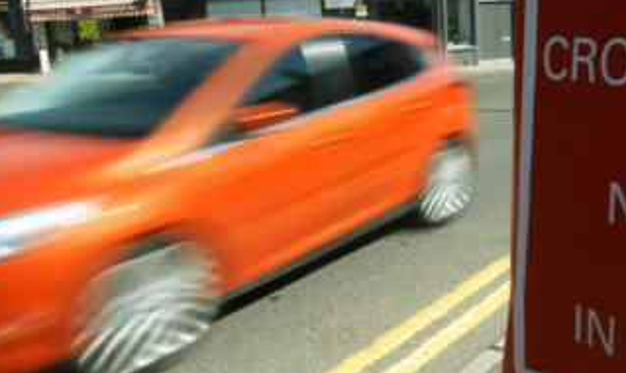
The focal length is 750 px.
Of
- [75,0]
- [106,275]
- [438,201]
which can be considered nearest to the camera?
[106,275]

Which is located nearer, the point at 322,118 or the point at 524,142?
the point at 524,142

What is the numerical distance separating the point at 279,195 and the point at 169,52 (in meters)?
1.09

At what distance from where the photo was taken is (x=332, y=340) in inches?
151

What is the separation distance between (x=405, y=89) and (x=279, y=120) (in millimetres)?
1309

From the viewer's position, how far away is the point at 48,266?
10.4 feet

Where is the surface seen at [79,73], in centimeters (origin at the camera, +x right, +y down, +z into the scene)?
(-140, -68, 471)

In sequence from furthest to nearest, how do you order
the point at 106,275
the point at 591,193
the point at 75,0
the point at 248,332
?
1. the point at 75,0
2. the point at 248,332
3. the point at 106,275
4. the point at 591,193

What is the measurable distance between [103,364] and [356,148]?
76.7 inches

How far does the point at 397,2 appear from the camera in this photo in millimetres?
26320

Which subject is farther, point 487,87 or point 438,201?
point 487,87

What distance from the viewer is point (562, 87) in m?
1.32

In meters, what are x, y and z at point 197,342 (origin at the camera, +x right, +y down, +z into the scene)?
(-0.58, 0.79, 3.86)

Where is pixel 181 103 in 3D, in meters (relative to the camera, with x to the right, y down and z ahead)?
(-0.65, -0.42, 3.86)

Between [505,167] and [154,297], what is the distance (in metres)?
4.90

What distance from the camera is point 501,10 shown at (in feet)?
85.8

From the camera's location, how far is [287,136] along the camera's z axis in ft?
13.6

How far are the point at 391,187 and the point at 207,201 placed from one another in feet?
5.44

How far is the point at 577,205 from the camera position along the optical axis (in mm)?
1330

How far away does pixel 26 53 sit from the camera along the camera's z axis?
2711cm

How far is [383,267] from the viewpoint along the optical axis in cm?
484

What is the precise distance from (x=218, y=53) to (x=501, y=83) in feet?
48.3

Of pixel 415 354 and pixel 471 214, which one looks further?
pixel 471 214
